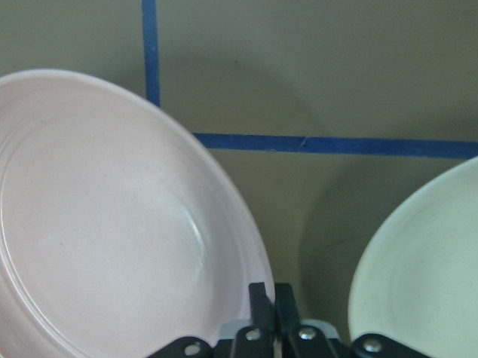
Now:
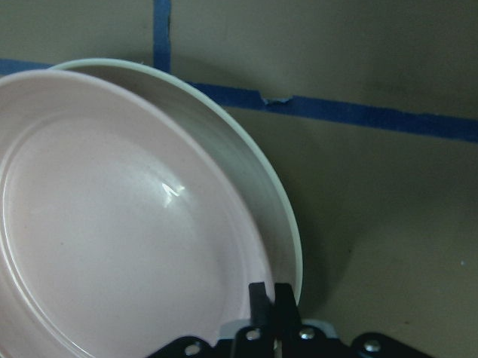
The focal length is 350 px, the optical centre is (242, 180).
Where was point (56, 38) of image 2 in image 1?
[451, 112]
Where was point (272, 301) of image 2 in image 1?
on the gripper
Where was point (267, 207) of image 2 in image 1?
out of view
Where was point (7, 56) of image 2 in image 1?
[377, 134]
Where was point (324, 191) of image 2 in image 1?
out of view
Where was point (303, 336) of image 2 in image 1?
on the gripper
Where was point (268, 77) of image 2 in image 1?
out of view
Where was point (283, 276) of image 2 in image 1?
out of view
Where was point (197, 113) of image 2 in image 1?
out of view
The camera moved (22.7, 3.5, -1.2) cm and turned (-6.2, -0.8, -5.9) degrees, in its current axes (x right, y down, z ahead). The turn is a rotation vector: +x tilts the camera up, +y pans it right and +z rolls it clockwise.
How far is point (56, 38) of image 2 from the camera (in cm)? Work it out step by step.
Match in image 1: (451, 112)
Lens distortion: small
Without the rotation = (451, 112) rotated by (6.2, 0.8, 5.9) degrees = (471, 94)
Parallax in x = 471 - 56 = 415 px
Pixels from centre = 471 - 242 = 229 px
Depth = (focal length × move right - pixels from centre × move ahead) / parallax = (350 × 22.7 - 229 × (-1.2)) / 415 = (7945 - (-274.8)) / 415 = 8219.8 / 415 = 19.8 cm
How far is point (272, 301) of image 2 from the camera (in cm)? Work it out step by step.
Match in image 1: it moves with the camera, so can't triangulate
Depth by eye ≈ 14.2 cm
